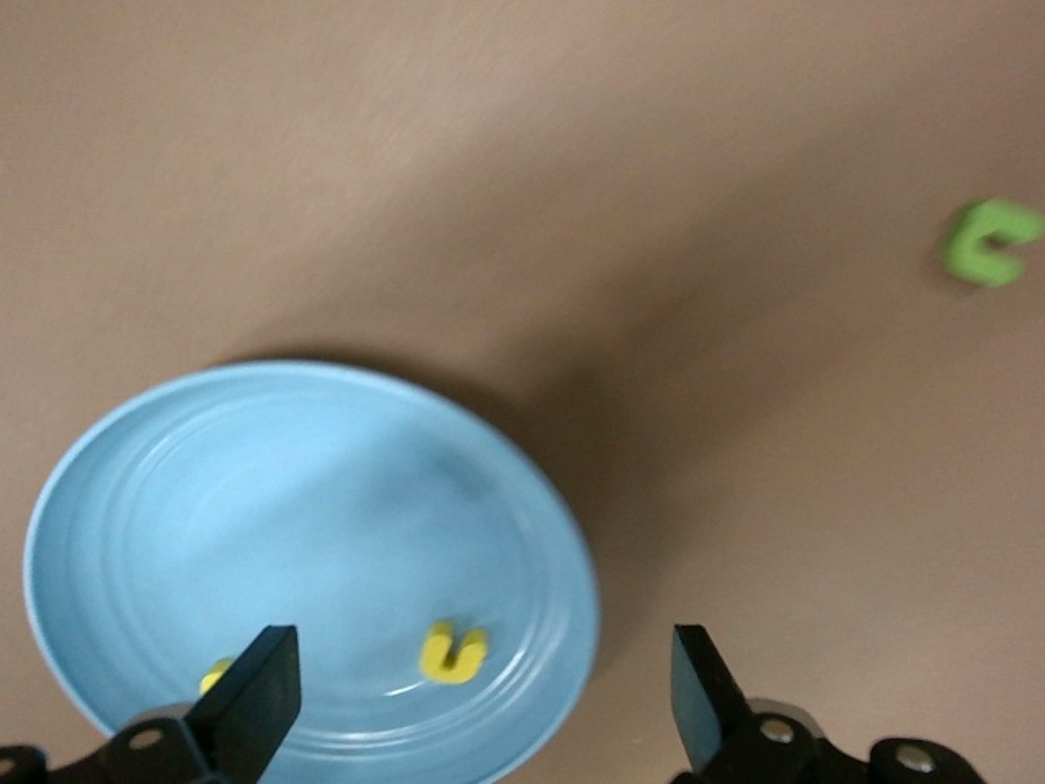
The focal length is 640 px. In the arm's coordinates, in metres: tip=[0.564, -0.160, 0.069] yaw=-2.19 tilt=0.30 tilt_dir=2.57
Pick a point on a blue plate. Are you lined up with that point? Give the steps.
Blue plate: at (294, 490)
Spot straight below the gripper: (494, 504)
Gap right in the picture ≈ -0.071 m
Gap up in the picture ≈ 0.006 m
Picture right, in the arm's axes = (cos(yaw), sin(yaw)) = (cos(-2.19), sin(-2.19)) = (-0.580, -0.814)
Picture up, in the arm's axes = (-sin(yaw), cos(yaw)) = (0.814, -0.580)
Move = gap right × picture right + gap up × picture up = -0.071 × (-0.580, -0.814) + 0.006 × (0.814, -0.580) = (0.046, 0.054) m
Target = tip + move = (0.564, -0.160) + (0.046, 0.054) = (0.610, -0.106) m
Distance to move = √(0.046² + 0.054²) = 0.071 m
Lined up (within 0.02 m)? 0.071 ≥ 0.02, so no
